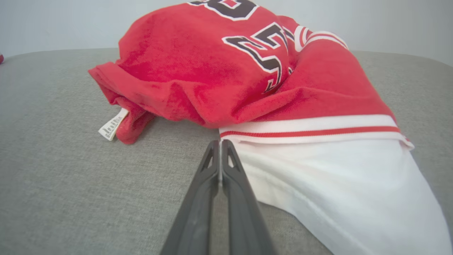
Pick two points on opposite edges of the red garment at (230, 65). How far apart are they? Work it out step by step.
Actual size ≈ 21.7 cm
Edge pixels: (95, 79), (351, 54)
Size in the image = sqrt((351 - 95)^2 + (79 - 54)^2) = 257 px
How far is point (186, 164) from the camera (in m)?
0.136
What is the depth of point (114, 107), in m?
0.184
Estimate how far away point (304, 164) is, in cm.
11.3
